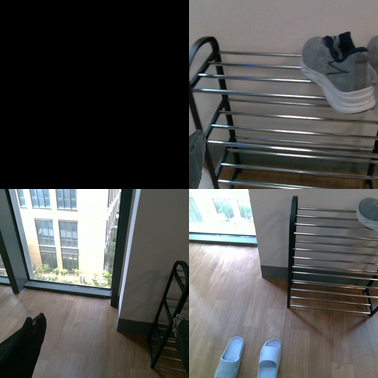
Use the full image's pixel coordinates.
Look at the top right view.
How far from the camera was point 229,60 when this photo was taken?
66.1 cm

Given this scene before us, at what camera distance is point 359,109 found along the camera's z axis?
0.44 m

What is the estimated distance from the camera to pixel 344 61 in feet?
1.37

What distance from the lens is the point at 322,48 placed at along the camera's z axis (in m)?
0.46

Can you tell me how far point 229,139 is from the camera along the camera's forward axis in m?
0.85

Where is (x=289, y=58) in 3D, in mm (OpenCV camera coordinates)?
(15, -86, 625)

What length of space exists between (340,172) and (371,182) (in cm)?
10.1

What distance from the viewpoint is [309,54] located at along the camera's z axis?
1.593 ft

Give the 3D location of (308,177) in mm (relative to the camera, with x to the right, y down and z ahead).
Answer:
(79, 265, 845)

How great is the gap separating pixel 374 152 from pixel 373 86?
429 millimetres

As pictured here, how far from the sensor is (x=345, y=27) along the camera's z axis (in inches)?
22.09

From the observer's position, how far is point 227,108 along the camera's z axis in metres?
0.74

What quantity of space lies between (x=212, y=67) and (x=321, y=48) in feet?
0.96
